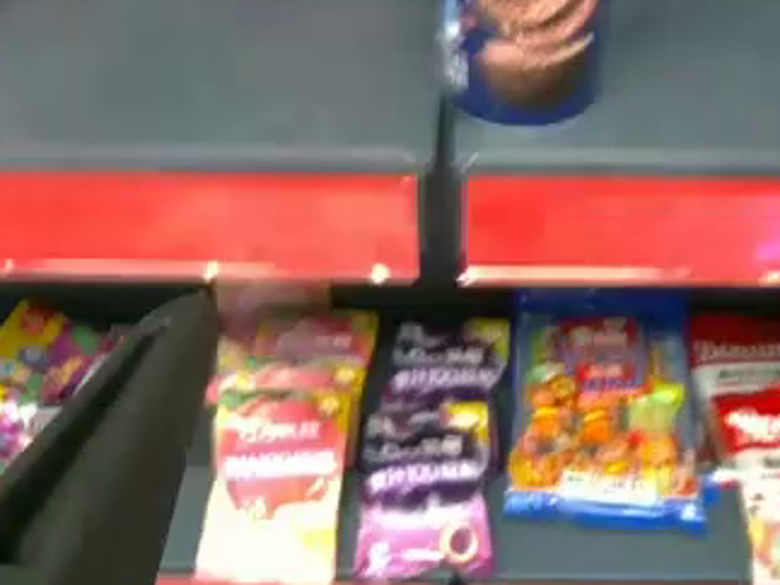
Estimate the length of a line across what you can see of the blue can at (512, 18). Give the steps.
Real size ~ 5.8 cm
Opposite edges: (440, 18), (602, 18)
Size in the image = 602 - 440 = 162 px
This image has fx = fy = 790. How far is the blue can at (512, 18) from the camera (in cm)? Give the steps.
Depth = focal length * real size / size in the image = 790 * 5.8 / 162 = 28.3 cm
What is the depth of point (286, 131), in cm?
30.5
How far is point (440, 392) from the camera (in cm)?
70.7
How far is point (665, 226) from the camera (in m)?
0.296
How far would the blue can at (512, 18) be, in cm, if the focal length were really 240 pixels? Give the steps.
Depth = focal length * real size / size in the image = 240 * 5.8 / 162 = 8.6 cm
